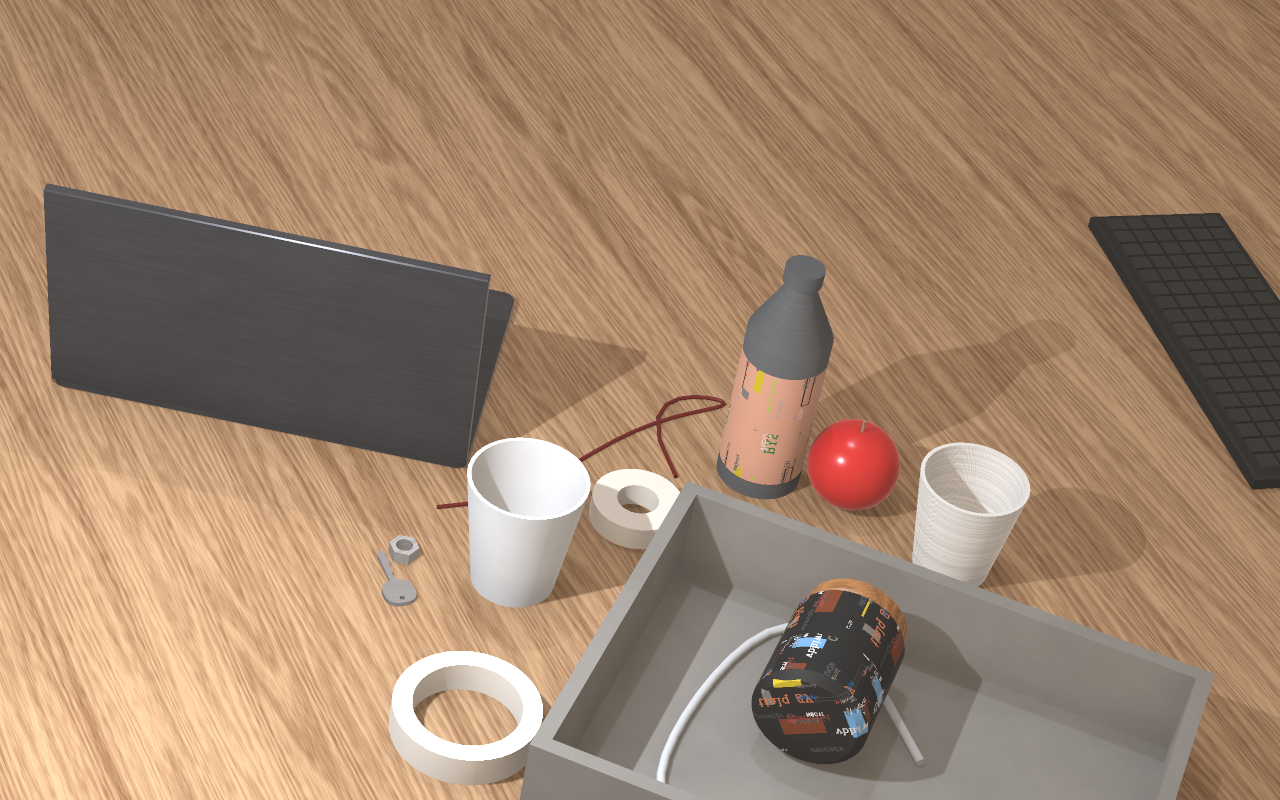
What's the distance to the surface at x=226, y=323 from the camera position? I need it in feet.
The depth is 6.6 feet.
How far into the scene is the surface at x=841, y=700, counting from the camera? I need it in feet.
Roughly 6.1 feet from the viewpoint.
What depth does the camera see the cup @ x=966, y=509 at? I need it in feet.
6.9 feet from the camera.
In the actual world, the laptop @ x=269, y=327 is how far from the cup @ x=966, y=509? I need it in feet.
It's about 1.8 feet.
How far is the surface at x=1190, y=349 from where the picture was taken? I need it in feet.
Depth: 7.7 feet.
